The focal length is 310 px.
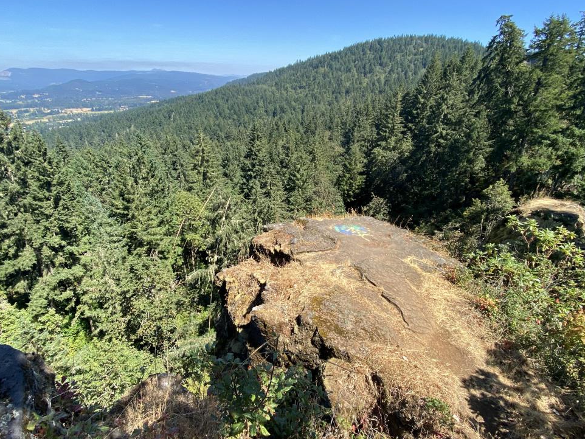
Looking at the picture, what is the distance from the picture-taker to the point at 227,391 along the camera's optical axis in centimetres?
291

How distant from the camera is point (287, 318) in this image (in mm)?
6069

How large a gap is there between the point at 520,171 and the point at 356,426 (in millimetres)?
24133

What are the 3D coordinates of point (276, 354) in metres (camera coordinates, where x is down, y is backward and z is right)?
(1.40, -3.13, -0.17)

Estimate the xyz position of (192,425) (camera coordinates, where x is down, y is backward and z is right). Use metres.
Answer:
(2.15, -3.14, -1.05)

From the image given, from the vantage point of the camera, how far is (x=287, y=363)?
5498 millimetres

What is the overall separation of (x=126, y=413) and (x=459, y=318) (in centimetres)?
579

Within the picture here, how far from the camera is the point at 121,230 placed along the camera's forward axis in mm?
23486

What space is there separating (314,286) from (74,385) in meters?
4.53

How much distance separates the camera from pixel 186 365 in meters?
4.11

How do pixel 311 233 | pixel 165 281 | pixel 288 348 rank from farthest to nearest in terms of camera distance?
pixel 165 281, pixel 311 233, pixel 288 348

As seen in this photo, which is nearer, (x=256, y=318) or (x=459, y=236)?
(x=256, y=318)

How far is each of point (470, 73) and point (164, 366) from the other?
5726 centimetres

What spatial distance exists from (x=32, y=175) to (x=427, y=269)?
86.3 ft

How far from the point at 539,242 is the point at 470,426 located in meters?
4.19

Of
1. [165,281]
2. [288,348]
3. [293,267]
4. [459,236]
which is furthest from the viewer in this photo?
[165,281]

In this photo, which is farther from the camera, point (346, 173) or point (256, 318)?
point (346, 173)

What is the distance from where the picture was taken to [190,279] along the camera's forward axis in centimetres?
1577

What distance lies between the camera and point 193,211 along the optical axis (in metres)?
24.7

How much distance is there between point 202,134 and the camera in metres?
36.5

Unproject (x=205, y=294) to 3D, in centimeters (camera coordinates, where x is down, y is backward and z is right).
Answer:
(450, -1811, -522)

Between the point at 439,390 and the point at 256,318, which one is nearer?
the point at 439,390

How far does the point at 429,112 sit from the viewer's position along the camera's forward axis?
33155 millimetres
